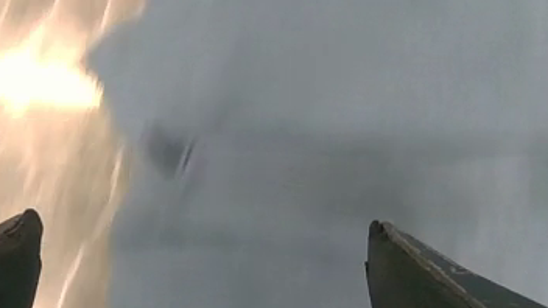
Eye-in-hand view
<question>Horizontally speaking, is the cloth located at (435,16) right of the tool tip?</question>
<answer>yep</answer>
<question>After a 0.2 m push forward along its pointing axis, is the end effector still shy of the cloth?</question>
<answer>nope</answer>
